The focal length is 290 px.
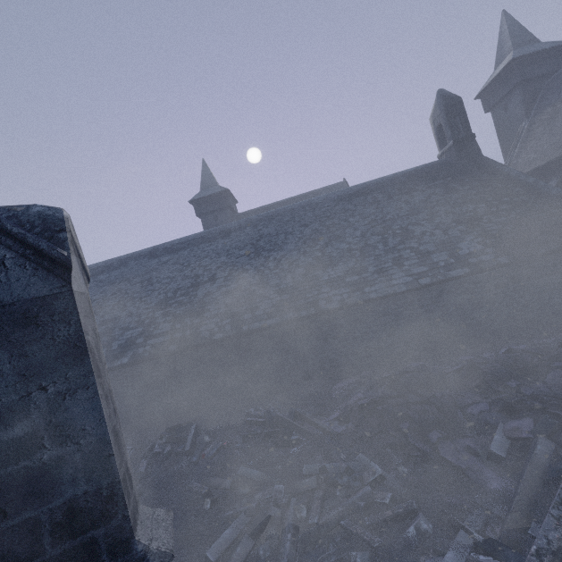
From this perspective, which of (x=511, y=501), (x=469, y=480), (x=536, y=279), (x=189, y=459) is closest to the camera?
(x=511, y=501)

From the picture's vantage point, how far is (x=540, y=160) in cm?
1765

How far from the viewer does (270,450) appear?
7.12 metres

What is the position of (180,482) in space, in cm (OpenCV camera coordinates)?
(-248, 499, 708)

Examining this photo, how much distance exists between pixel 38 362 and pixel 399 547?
495cm

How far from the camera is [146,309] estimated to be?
14.3m

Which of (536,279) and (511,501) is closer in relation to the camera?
(511,501)

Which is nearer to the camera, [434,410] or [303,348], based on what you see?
[434,410]

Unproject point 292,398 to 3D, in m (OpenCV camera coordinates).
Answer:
(0.42, 4.21, 10.24)

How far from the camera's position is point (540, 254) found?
10.7 meters

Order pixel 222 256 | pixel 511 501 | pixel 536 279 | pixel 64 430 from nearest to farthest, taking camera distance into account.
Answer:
1. pixel 64 430
2. pixel 511 501
3. pixel 536 279
4. pixel 222 256

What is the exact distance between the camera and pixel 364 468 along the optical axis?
5.62 metres

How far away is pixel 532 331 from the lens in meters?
10.1

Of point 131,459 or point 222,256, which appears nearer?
point 131,459

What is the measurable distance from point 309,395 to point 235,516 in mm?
4984

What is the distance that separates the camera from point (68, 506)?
7.10ft

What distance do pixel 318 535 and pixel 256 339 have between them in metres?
7.52

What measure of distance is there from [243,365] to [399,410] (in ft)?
21.9

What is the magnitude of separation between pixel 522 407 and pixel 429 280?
6141 mm

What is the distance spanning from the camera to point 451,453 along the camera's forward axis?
203 inches

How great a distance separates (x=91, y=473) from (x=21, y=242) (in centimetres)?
189

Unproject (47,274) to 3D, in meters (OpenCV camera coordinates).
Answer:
(-1.87, -0.05, 2.29)

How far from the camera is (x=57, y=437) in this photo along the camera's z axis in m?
2.19
